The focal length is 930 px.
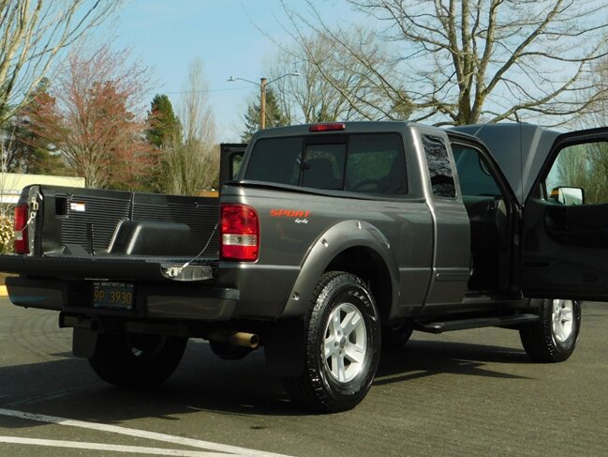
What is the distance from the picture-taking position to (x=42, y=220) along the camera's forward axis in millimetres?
6242

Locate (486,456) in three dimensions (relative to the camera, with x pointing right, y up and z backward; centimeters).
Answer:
(99, -124, -509)

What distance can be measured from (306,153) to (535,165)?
355cm

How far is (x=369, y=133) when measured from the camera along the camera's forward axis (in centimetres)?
715

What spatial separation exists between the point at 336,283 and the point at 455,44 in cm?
1463

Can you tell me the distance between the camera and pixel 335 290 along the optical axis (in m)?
6.03

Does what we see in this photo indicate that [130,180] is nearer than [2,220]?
No

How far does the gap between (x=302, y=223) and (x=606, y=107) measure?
18804 millimetres

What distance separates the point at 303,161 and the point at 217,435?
8.84ft

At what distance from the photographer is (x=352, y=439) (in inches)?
212

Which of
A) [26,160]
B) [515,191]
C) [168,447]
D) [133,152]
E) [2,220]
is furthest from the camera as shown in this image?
[26,160]

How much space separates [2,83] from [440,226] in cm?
1338

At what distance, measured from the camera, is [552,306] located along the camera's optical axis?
28.1ft

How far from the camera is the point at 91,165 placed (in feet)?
135

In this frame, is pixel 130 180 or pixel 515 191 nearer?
pixel 515 191

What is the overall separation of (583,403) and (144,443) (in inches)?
130

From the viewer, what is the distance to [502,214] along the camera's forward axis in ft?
26.3

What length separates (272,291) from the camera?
18.3 ft

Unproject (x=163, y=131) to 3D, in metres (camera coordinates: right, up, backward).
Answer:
(-8.61, 5.92, -56.69)

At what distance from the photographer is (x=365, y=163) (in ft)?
23.4

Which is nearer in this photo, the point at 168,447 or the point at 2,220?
the point at 168,447

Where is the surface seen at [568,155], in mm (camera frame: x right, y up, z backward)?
(3376, 935, -11932)

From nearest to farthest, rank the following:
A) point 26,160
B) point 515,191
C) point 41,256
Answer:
point 41,256 < point 515,191 < point 26,160
